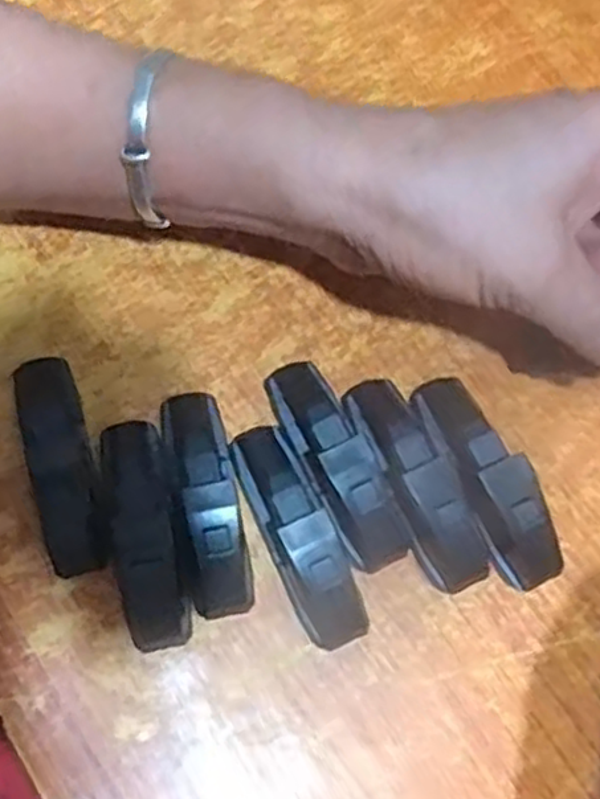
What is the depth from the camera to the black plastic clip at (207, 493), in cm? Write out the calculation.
Edge pixels: (189, 393), (228, 617)
Actual size across the view ≈ 7.6 cm
Size in the image = √((228 − 189)² + (617 − 393)²) = 227 px
Focal length ≈ 850 px
Distance from the camera = focal length × actual size / size in the image = 850 × 7.6 / 227 = 28.5 cm
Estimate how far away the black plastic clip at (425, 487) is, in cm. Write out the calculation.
Edge pixels: (374, 382), (468, 588)
Actual size across the view ≈ 7.7 cm
Size in the image = √((468 − 374)² + (588 − 382)²) = 226 px
Distance from the camera = focal length × actual size / size in the image = 850 × 7.7 / 226 = 29.0 cm
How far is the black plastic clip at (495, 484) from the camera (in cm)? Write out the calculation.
Edge pixels: (441, 378), (544, 583)
Actual size across the view ≈ 7.8 cm
Size in the image = √((544 − 441)² + (583 − 378)²) = 229 px
Distance from the camera = focal length × actual size / size in the image = 850 × 7.8 / 229 = 29.0 cm
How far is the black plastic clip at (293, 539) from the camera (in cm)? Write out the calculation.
Edge pixels: (254, 429), (349, 644)
Actual size across the view ≈ 7.8 cm
Size in the image = √((349 − 254)² + (644 − 429)²) = 235 px
Distance from the camera = focal length × actual size / size in the image = 850 × 7.8 / 235 = 28.2 cm
